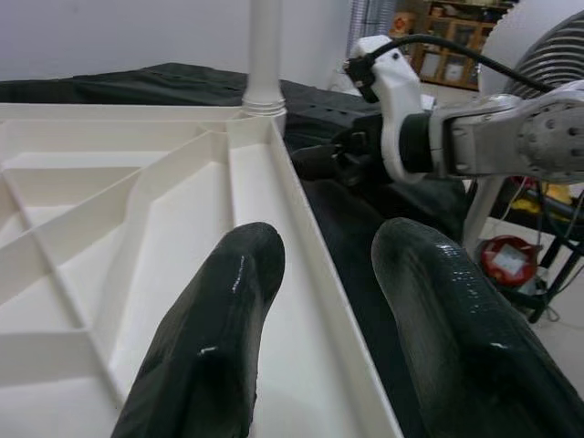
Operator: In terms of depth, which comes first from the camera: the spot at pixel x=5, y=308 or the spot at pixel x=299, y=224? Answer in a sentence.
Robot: For the spot at pixel x=5, y=308 versus the spot at pixel x=299, y=224, closer to the camera is the spot at pixel x=5, y=308.
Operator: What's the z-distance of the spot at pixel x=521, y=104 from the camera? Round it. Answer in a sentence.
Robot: From the lens, the spot at pixel x=521, y=104 is about 24cm away.
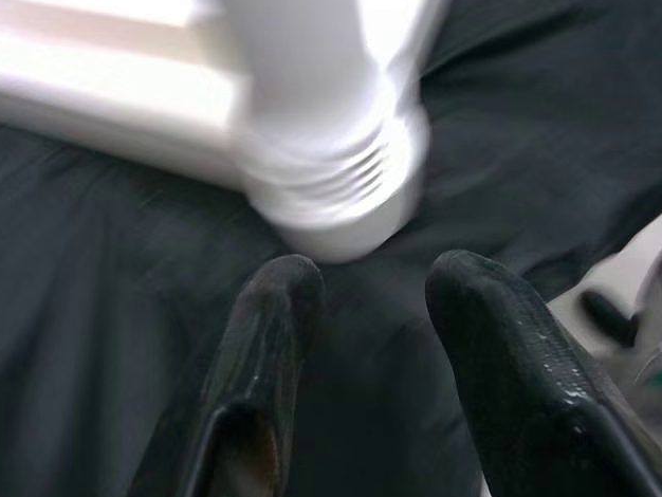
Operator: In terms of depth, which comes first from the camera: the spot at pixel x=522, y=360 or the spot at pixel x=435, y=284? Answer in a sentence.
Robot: For the spot at pixel x=522, y=360 versus the spot at pixel x=435, y=284, closer to the camera is the spot at pixel x=522, y=360.
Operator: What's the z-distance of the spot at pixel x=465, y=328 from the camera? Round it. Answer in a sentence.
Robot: From the lens, the spot at pixel x=465, y=328 is about 8cm away.
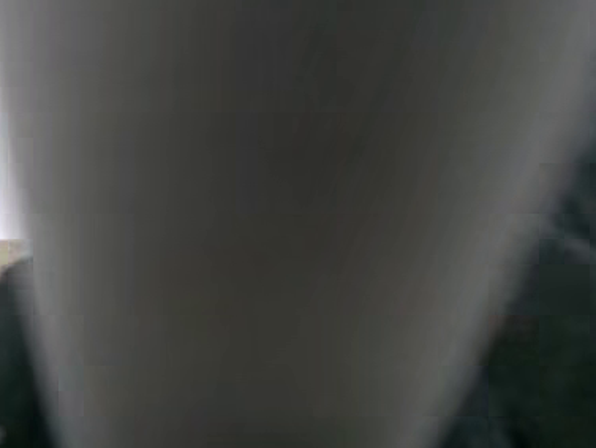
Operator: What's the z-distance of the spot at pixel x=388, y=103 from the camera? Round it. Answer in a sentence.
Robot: From the lens, the spot at pixel x=388, y=103 is about 5cm away.
